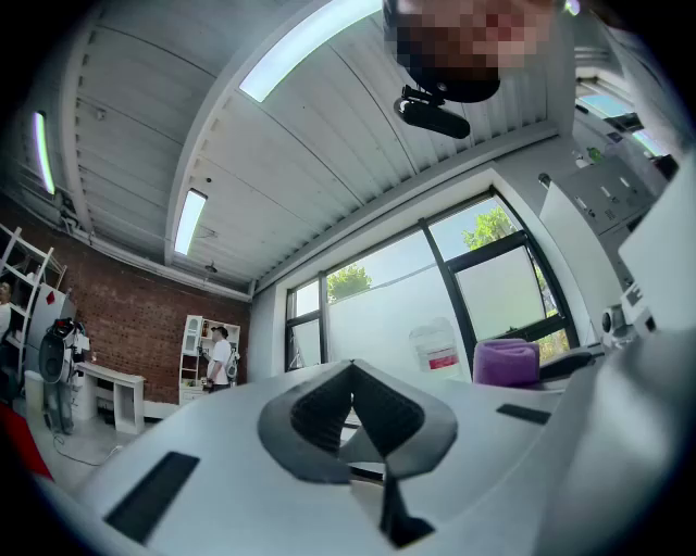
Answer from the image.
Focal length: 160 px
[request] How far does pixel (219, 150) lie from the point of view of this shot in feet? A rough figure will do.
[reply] 3 feet.
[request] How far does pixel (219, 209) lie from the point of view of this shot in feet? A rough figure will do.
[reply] 5 feet.
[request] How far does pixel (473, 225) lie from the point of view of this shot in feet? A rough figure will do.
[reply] 5 feet.
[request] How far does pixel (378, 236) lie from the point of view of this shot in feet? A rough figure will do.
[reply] 7 feet.
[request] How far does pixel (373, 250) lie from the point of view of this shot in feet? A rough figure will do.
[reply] 7 feet.
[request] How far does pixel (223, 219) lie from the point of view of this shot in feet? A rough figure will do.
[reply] 6 feet.
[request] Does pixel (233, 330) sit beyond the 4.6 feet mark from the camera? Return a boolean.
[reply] True
